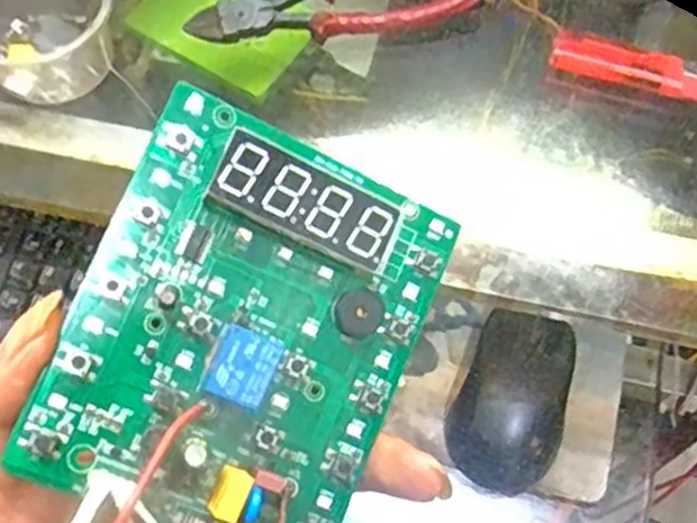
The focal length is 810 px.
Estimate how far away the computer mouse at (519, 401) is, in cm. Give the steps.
Endpoints: (526, 313), (490, 491)
Real size ≈ 10.3 cm
Size in the image = √((526 - 490)² + (491 - 313)²) = 182 px
Depth = focal length × real size / size in the image = 810 × 10.3 / 182 = 45.8 cm
